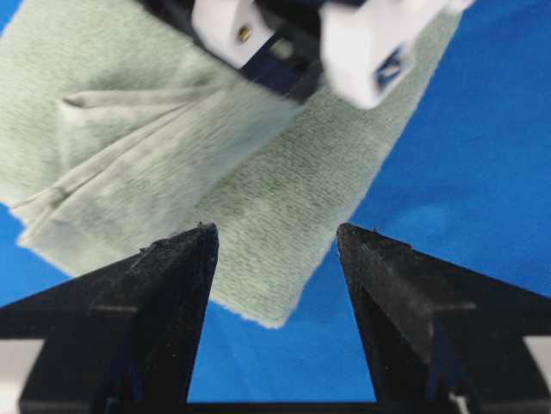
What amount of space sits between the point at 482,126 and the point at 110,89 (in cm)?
19.0

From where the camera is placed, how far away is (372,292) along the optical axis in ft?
0.42

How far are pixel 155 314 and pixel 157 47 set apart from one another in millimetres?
201

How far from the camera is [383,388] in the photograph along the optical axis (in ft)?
0.40

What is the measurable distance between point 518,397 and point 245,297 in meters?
0.18

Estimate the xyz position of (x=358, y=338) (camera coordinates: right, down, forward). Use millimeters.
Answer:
(44, 62, 283)

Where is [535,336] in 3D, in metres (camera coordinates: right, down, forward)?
(0.038, 0.017, 0.080)

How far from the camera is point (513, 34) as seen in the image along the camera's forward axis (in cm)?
29.7

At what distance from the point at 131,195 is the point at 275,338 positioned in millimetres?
103

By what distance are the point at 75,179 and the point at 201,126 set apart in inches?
2.37

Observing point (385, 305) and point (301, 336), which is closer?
point (385, 305)

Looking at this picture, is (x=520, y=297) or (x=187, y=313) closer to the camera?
(x=520, y=297)

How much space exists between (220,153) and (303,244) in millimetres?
56

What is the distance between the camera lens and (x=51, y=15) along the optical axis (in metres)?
0.28

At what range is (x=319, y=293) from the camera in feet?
0.94

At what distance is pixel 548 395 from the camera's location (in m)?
0.08

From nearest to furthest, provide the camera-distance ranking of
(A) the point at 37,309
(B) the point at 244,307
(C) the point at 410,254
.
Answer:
1. (A) the point at 37,309
2. (C) the point at 410,254
3. (B) the point at 244,307

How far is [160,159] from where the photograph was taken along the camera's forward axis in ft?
0.81

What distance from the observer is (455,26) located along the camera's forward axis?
0.27 m

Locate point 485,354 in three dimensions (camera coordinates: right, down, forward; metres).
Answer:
(0.030, 0.020, 0.079)

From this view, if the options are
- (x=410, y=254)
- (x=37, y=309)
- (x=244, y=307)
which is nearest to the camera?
(x=37, y=309)

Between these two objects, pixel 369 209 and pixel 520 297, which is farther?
pixel 369 209

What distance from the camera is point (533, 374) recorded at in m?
0.08
